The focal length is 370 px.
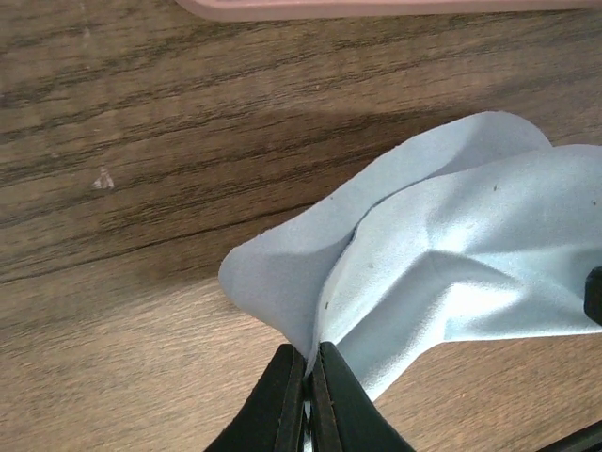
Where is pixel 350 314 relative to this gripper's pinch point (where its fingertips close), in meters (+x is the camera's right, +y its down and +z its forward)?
(0.012, -0.012, 0.004)

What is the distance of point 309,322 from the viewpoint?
0.083 metres

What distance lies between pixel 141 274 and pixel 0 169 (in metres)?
0.046

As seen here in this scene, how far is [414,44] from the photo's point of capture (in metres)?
0.118

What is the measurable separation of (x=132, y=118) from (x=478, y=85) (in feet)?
0.375

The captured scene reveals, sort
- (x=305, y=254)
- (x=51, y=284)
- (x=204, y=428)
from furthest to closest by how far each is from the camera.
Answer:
(x=204, y=428)
(x=51, y=284)
(x=305, y=254)

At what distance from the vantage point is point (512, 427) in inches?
7.64

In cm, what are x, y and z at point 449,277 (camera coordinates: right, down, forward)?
(4.2, 1.4, 10.7)

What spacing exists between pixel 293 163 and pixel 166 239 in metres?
0.047

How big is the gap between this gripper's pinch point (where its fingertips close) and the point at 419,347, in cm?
3.4

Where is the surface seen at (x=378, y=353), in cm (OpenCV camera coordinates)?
(2.0, 3.4, 10.1)

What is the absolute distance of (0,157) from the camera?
96 millimetres

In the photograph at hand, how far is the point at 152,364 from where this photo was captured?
4.92 inches

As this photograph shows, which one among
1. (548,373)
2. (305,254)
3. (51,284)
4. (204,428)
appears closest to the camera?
(305,254)

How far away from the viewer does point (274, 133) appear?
114mm

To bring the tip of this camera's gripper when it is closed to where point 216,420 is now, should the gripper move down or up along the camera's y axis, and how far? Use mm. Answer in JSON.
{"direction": "down", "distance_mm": 38}

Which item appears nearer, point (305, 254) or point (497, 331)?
point (305, 254)

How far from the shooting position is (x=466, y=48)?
0.124m

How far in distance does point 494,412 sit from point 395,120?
0.159m

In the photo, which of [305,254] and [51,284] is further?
[51,284]

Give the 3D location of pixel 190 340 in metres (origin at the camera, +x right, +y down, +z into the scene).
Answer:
(-0.039, 0.038, 0.126)

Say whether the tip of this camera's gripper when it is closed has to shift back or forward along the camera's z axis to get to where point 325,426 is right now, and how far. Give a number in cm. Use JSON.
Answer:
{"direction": "back", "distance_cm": 3.8}

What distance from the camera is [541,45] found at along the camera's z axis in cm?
13.1

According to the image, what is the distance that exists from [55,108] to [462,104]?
12.6 cm

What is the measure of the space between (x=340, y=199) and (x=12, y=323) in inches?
4.07

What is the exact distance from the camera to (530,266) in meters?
0.105
